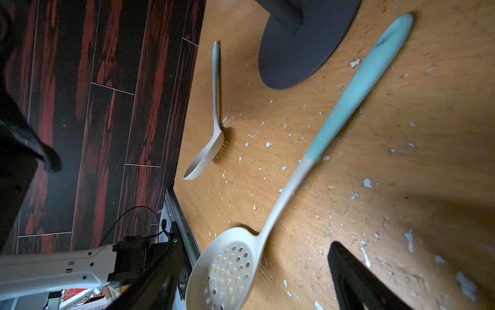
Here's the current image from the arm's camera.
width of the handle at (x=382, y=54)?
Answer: 1.5 centimeters
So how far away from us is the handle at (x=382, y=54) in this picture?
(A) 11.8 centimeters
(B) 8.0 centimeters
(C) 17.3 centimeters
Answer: (A)
